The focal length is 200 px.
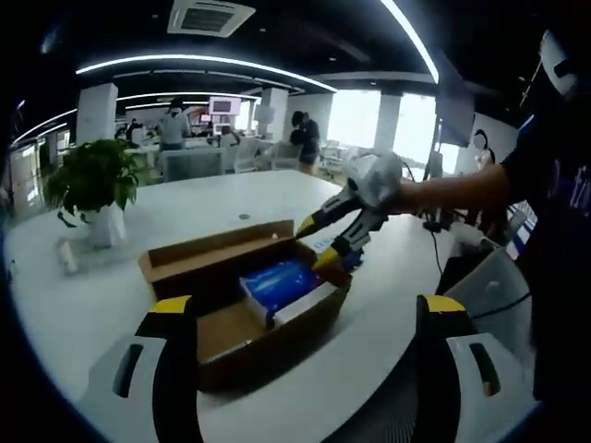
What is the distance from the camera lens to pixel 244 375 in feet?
0.648

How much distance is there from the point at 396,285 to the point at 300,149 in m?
2.823

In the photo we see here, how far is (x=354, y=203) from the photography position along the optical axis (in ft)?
1.045

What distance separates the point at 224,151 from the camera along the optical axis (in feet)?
3.793

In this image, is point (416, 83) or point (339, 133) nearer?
point (416, 83)

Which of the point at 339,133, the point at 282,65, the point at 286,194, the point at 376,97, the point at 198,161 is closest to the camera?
the point at 286,194

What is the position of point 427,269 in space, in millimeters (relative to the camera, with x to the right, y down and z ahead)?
(362, 162, 473)

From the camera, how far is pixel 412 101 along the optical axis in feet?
12.025

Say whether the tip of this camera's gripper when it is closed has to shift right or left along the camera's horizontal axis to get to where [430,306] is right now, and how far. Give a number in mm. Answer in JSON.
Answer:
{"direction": "right", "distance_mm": 72}

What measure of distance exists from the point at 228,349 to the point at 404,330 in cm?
31.4

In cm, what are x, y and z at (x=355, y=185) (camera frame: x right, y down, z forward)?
(7.1, -4.1, 26.2)

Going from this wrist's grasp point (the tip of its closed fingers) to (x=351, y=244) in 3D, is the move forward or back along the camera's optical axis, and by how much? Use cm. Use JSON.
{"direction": "forward", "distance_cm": 13.8}

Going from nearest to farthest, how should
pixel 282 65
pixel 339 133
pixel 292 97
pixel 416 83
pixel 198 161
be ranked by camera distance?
pixel 198 161
pixel 416 83
pixel 282 65
pixel 339 133
pixel 292 97

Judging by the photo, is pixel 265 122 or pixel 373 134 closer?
pixel 265 122

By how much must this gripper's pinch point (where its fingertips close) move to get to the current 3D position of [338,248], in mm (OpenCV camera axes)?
(51, -4, 138)

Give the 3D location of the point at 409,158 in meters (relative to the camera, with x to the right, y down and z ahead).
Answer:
(2.541, -1.343, 4.060)

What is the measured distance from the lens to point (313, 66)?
4.056 metres

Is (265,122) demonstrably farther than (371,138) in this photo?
No

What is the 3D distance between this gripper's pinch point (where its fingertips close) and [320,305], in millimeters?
161

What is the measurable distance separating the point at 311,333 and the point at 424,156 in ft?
15.675

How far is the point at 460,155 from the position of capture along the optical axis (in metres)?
3.141

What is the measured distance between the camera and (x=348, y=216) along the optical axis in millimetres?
763

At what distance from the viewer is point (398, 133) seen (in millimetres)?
4128

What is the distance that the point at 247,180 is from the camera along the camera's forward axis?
1060 mm

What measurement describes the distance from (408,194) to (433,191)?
0.154 ft

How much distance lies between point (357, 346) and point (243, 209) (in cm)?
58.4

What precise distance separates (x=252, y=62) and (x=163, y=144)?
2954 mm
